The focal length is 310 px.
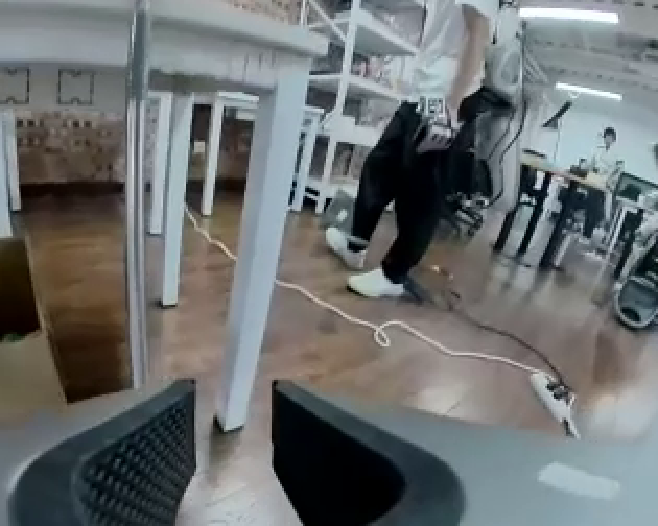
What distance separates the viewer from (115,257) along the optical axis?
1068 mm

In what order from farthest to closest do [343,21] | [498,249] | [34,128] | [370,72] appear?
[498,249] > [370,72] > [343,21] > [34,128]

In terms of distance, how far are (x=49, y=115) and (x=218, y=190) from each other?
1.302 metres

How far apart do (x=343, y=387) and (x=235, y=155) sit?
1988mm

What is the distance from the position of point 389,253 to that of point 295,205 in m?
1.086

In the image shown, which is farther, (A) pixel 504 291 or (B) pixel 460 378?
(A) pixel 504 291

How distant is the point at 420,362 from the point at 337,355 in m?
0.290

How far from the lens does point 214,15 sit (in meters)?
0.256

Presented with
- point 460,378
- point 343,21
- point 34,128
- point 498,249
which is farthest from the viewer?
point 498,249

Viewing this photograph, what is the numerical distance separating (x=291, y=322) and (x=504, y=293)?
1379 millimetres

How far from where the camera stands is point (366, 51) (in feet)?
8.179

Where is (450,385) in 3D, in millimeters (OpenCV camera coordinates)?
(385, 374, 983)

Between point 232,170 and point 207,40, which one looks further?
point 232,170

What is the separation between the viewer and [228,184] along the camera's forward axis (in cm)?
235.4

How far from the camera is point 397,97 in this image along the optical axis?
2416 mm

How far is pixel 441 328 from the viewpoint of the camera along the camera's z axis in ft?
4.208

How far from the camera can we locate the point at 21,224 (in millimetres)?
1041

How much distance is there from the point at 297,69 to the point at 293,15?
2.405m

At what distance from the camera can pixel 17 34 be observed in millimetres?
155

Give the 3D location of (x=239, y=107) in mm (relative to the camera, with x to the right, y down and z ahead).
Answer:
(-475, -896, 1630)

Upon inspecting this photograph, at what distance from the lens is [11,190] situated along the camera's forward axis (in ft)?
3.509

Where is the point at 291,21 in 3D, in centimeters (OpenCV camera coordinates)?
(-18.6, -188.1, 210.0)

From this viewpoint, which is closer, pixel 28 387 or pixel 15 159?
pixel 28 387
